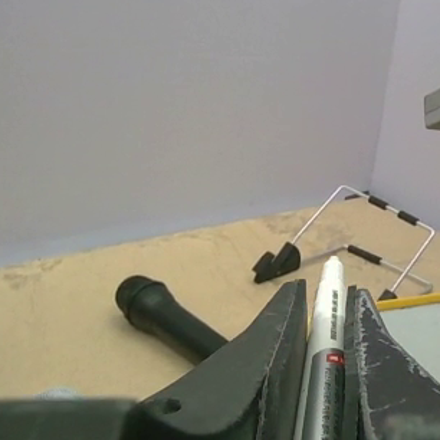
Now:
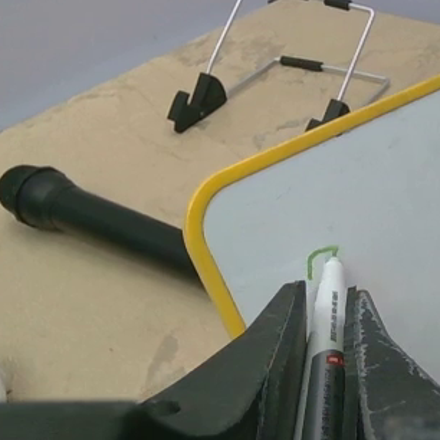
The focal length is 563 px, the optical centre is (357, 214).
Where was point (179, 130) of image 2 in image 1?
[257, 280]
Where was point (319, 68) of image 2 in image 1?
[378, 262]
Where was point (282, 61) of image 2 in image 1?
[349, 248]
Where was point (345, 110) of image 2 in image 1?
[395, 297]
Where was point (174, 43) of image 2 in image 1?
[265, 212]
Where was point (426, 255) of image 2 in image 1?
out of view
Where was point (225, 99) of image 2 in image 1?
[298, 266]
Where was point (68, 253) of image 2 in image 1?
[153, 353]
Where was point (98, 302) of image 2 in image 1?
hidden
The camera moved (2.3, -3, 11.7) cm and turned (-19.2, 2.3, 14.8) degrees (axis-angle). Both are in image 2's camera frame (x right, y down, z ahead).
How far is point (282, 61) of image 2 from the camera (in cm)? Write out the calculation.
Same point in image 1: (349, 248)
Lens distortion: small
With the camera's turn undone = (349, 248) rotated by (19.2, -2.3, -14.8) degrees = (310, 61)
Disparity in x = 310 - 282 = 28 px
Pixels from centre = 310 - 357 = -47 px
Depth = (focal length * move right - pixels from centre * move ahead) / disparity = (563 * 2.3 - (-47) * 11.7) / 28 = (1294.9 - (-549.9)) / 28 = 1844.8 / 28 = 65.9 cm
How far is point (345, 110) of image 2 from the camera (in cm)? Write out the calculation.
Same point in image 1: (395, 297)
Lens distortion: small
With the camera's turn undone = (395, 297) rotated by (19.2, -2.3, -14.8) degrees = (368, 99)
Disparity in x = 368 - 345 = 23 px
Pixels from centre = 368 - 357 = 11 px
Depth = (focal length * move right - pixels from centre * move ahead) / disparity = (563 * 2.3 - 11 * 11.7) / 23 = (1294.9 - 128.7) / 23 = 1166.2 / 23 = 50.7 cm
